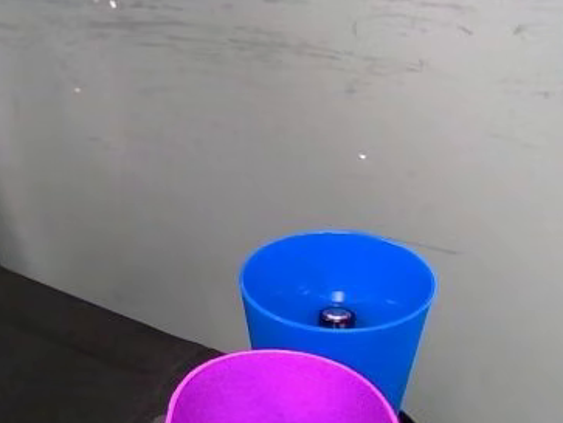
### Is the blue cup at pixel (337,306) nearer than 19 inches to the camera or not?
Yes

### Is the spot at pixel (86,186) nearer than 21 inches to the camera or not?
No

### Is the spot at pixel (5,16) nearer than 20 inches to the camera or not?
No

